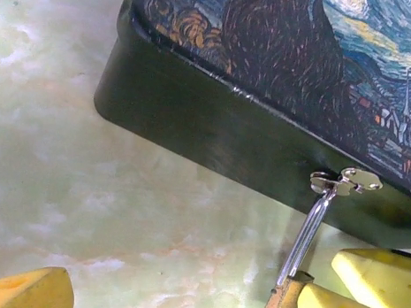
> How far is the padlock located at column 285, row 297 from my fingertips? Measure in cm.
11.0
